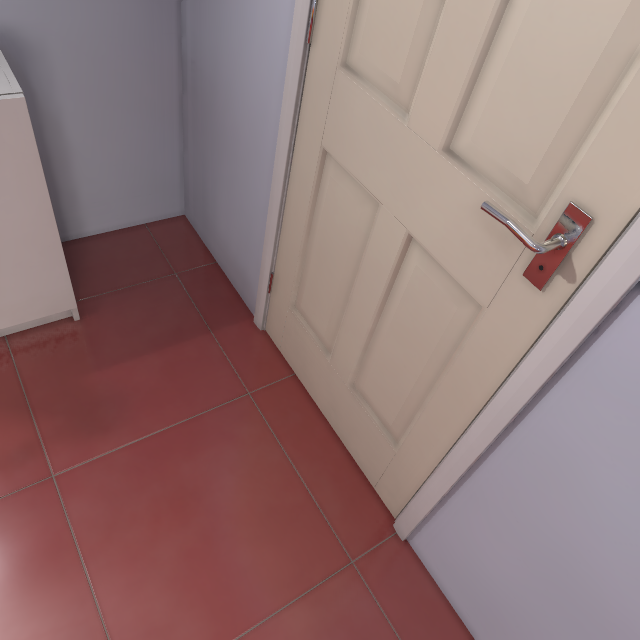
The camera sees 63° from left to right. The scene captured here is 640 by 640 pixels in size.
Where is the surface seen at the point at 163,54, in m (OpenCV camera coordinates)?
(-0.513, -0.870, 1.698)

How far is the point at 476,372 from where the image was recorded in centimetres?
103.1

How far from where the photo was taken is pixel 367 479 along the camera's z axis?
158.0 cm

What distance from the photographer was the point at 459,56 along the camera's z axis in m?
0.835

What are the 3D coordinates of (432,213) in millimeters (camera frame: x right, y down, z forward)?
(216, -204, 995)

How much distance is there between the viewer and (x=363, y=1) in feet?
3.235

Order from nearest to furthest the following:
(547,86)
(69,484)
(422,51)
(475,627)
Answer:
(547,86) < (422,51) < (475,627) < (69,484)

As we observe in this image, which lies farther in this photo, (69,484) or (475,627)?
(69,484)

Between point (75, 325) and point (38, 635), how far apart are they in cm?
92.3

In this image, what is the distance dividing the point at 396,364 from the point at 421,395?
3.75 inches

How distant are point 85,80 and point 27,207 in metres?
0.526

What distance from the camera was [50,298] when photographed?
1615mm

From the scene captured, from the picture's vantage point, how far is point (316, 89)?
117.8 cm

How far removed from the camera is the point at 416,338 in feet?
3.817

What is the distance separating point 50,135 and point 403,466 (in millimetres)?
1509

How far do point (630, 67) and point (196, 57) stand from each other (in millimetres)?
1367

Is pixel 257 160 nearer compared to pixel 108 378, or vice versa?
pixel 257 160

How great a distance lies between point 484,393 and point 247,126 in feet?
3.303

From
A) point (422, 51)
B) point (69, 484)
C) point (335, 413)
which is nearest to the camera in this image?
point (422, 51)

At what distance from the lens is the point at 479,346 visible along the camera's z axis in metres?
1.001

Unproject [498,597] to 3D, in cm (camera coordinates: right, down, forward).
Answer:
(41.3, 64.3, 120.0)

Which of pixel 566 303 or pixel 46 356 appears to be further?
pixel 46 356

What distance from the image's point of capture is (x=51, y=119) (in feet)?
5.417
